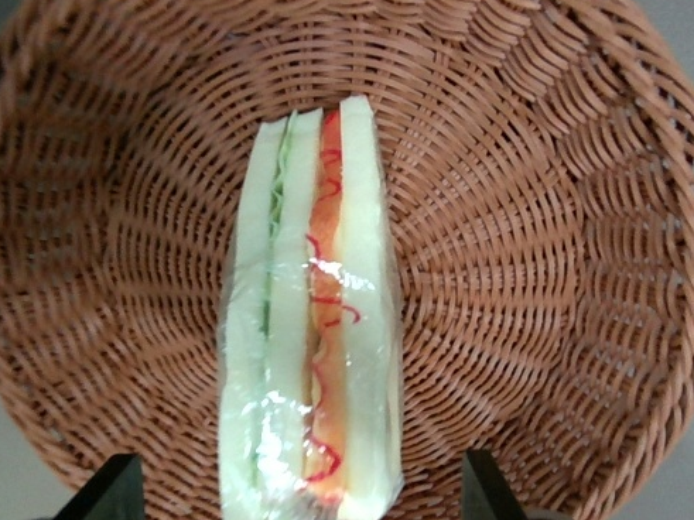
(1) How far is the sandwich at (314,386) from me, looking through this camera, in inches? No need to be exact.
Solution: 6 inches
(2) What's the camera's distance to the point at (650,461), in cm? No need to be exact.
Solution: 21 centimeters
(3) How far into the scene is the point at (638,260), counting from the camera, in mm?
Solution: 205 millimeters
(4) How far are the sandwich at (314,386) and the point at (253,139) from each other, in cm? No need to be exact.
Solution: 12 centimeters
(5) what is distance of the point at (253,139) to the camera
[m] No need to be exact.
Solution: 0.23 meters
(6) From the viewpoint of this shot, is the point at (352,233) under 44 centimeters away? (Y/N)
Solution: Y
